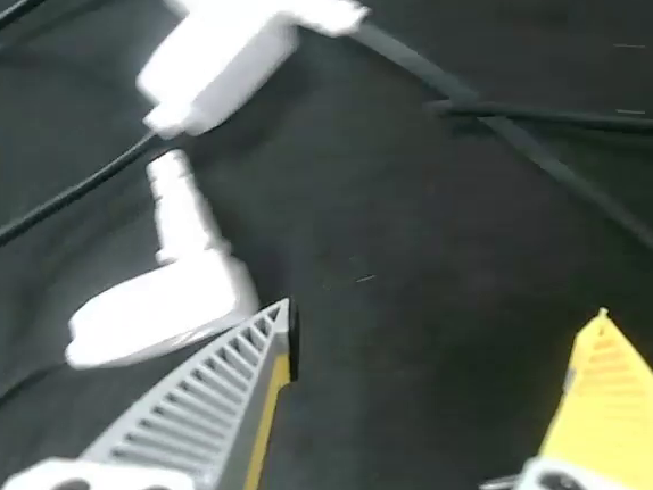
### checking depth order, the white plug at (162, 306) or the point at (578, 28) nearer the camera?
white plug at (162, 306)

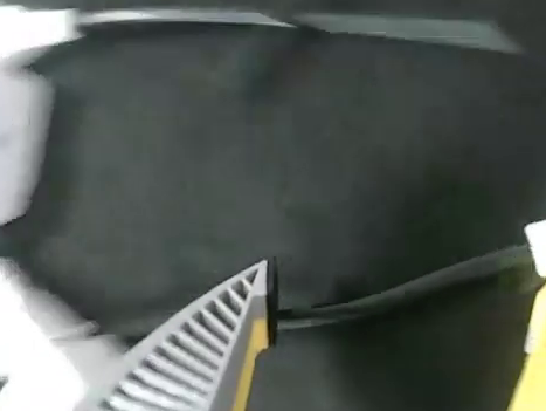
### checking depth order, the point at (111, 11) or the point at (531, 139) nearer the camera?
point at (531, 139)

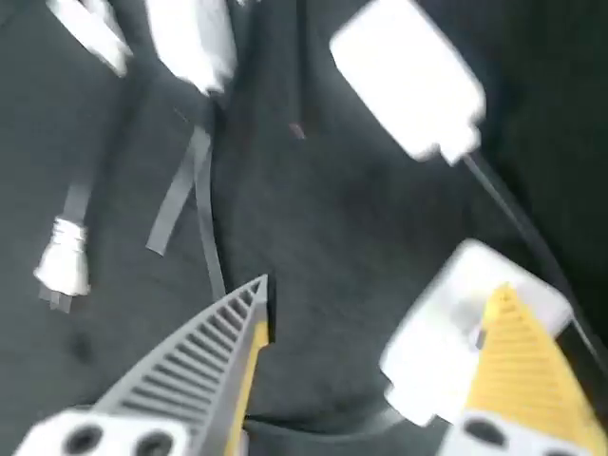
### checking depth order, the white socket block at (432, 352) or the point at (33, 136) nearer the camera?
white socket block at (432, 352)

